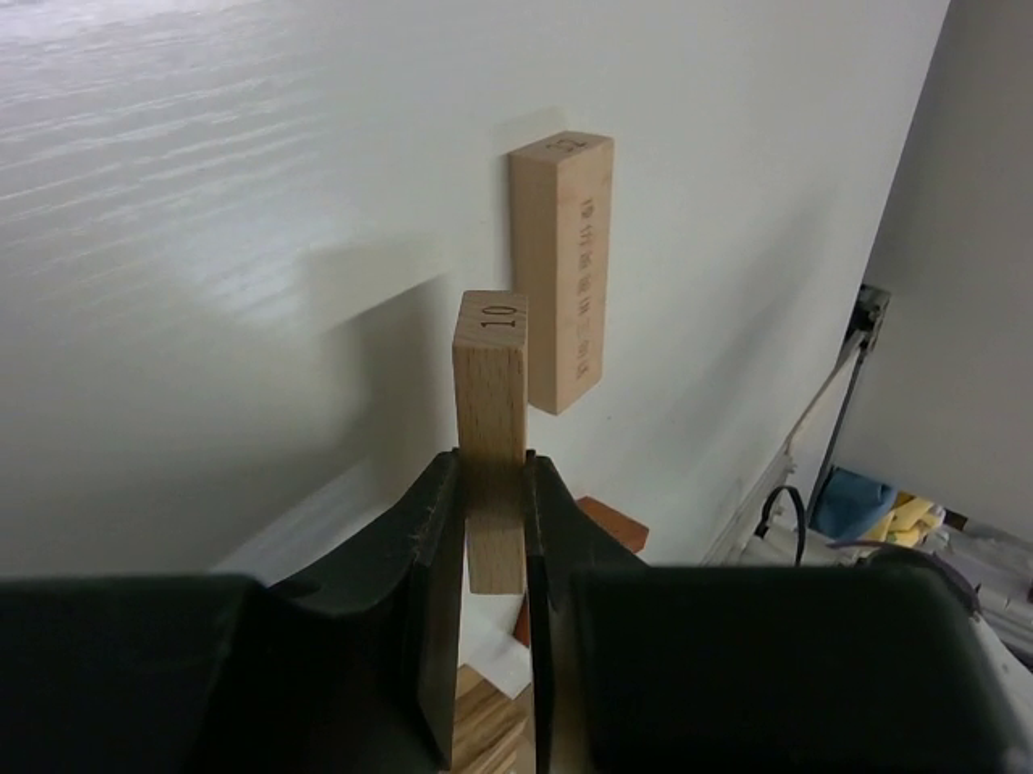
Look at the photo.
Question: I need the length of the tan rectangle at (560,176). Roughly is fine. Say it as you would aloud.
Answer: eight centimetres

